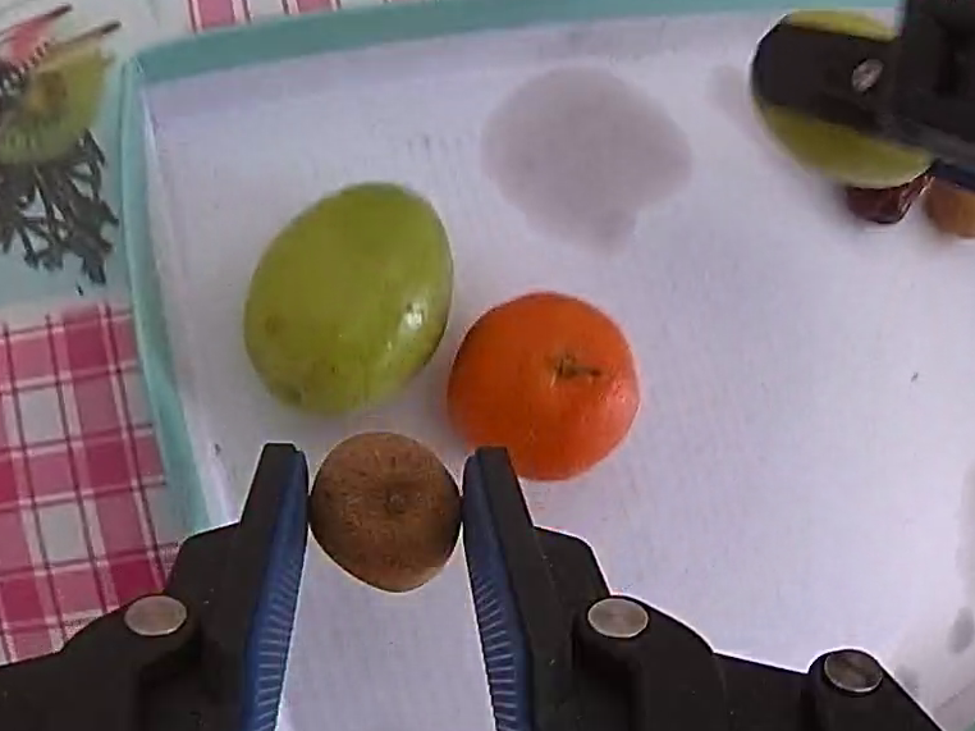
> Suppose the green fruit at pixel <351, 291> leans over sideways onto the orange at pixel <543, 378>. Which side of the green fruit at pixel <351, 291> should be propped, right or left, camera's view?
right
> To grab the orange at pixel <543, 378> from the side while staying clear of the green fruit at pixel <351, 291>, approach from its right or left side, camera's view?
right
